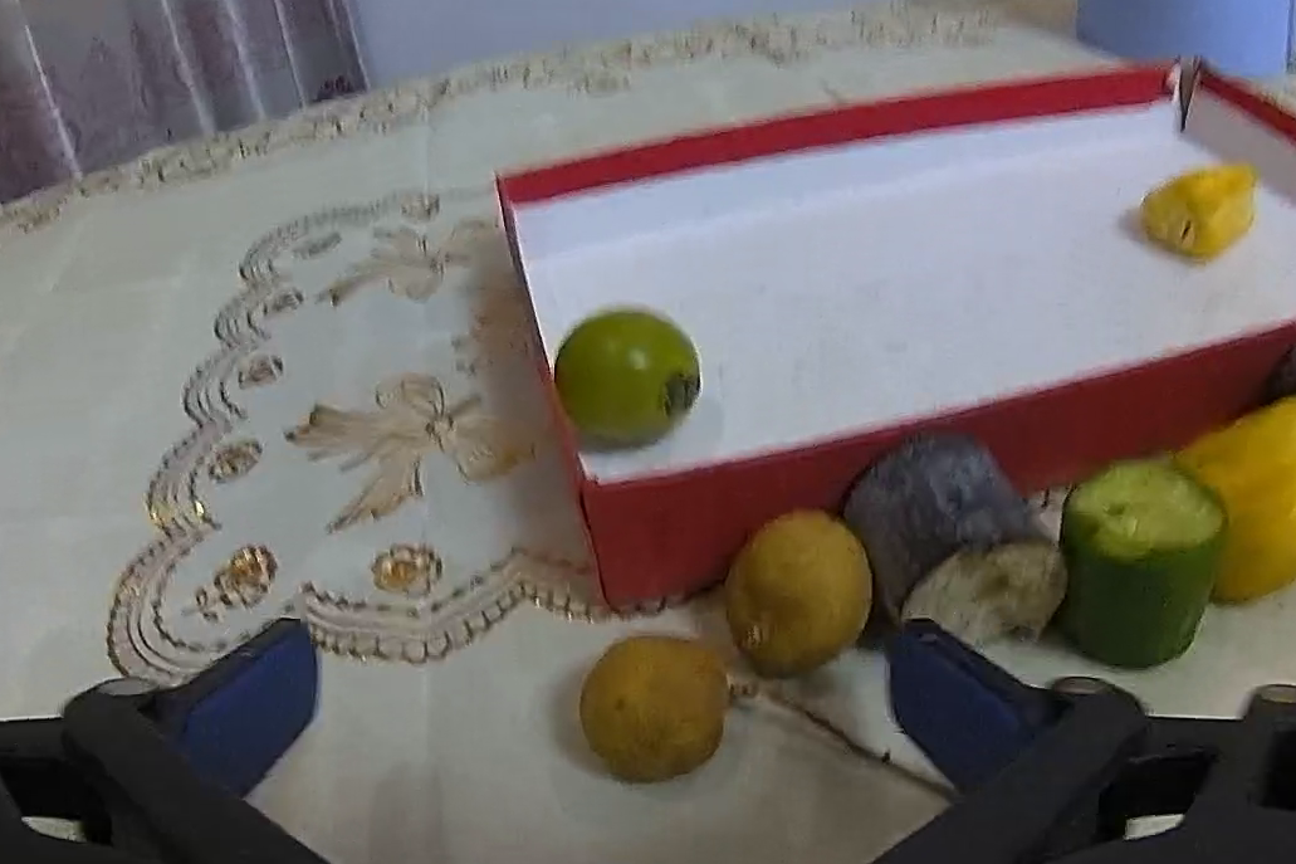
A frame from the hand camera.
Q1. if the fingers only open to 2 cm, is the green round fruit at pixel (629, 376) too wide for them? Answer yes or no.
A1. yes

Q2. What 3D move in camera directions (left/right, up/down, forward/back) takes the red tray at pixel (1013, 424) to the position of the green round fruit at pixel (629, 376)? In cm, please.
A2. left by 8.2, then up by 1.1, then forward by 4.3

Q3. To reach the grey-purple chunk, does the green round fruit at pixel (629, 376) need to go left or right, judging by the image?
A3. right

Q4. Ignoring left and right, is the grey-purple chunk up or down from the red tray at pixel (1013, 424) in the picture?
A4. down

